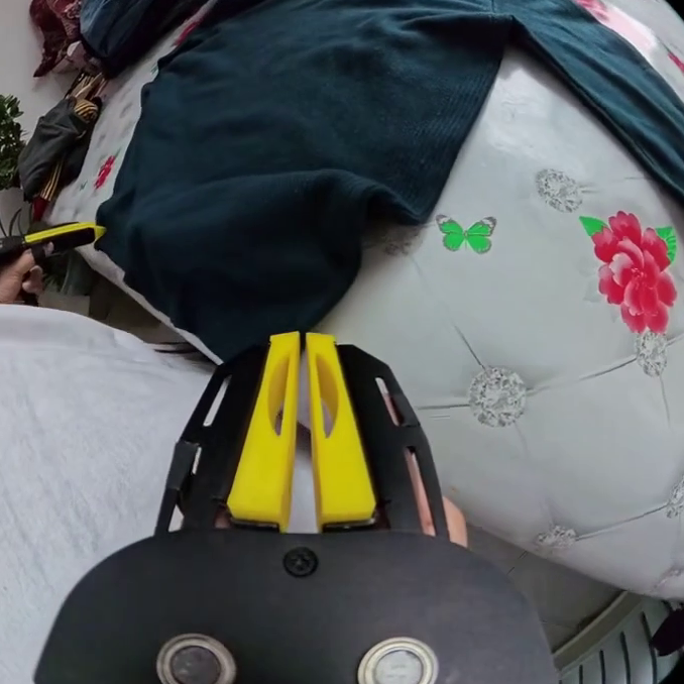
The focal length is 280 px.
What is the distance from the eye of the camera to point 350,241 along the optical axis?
17.6 cm

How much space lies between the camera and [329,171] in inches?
6.54

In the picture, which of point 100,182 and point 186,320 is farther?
point 100,182

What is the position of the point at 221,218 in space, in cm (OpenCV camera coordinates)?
(-8.8, -9.5, 19.0)

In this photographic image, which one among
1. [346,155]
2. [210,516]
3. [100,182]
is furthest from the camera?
[100,182]

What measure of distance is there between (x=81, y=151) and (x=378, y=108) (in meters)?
0.817

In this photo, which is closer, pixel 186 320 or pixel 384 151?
pixel 384 151

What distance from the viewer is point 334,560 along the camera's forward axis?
0.045 m

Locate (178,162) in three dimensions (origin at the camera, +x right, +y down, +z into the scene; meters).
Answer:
(-0.181, -0.212, 0.253)

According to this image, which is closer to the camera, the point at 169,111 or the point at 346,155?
the point at 346,155

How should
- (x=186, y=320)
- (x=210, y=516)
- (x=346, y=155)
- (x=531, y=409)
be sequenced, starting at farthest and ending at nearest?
1. (x=186, y=320)
2. (x=346, y=155)
3. (x=531, y=409)
4. (x=210, y=516)

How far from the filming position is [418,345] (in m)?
0.170

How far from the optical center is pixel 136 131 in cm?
30.7

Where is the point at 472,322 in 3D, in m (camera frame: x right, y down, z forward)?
(0.077, -0.011, 0.161)

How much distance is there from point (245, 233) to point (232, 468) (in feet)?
0.565

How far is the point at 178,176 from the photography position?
9.84 inches

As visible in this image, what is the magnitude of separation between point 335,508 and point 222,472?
2.9 cm

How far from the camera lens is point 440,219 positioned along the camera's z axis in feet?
0.561

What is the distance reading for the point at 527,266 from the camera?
0.153 meters

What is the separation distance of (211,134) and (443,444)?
0.358m

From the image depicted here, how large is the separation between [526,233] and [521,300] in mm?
43

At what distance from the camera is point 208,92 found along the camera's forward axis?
251mm

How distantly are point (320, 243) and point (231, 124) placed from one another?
7.56 inches
